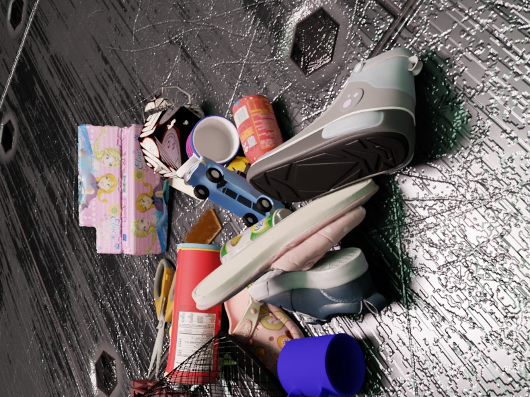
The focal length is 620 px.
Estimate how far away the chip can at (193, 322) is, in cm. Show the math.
Opposite edges: (198, 243), (190, 384)
Real size parallel to the image plane ≈ 22.4 cm
Size in the image = √((198 - 190)² + (384 - 243)²) = 141 px
Depth = focal length · real size / size in the image = 620 · 22.4 / 141 = 98.5 cm
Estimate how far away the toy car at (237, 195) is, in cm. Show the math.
Opposite edges: (182, 166), (269, 215)
Real size parallel to the image plane ≈ 14.7 cm
Size in the image = √((269 - 182)² + (215 - 166)²) = 100 px
Depth = focal length · real size / size in the image = 620 · 14.7 / 100 = 91.1 cm
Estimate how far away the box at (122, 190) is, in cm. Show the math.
Opposite edges: (132, 125), (131, 255)
Real size parallel to the image plane ≈ 22.8 cm
Size in the image = √((132 - 131)² + (255 - 125)²) = 130 px
Depth = focal length · real size / size in the image = 620 · 22.8 / 130 = 108.7 cm
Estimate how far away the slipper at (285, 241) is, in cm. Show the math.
Opposite edges: (195, 302), (368, 179)
Real size parallel to the image plane ≈ 26.7 cm
Size in the image = √((368 - 195)² + (302 - 179)²) = 212 px
Depth = focal length · real size / size in the image = 620 · 26.7 / 212 = 78.1 cm
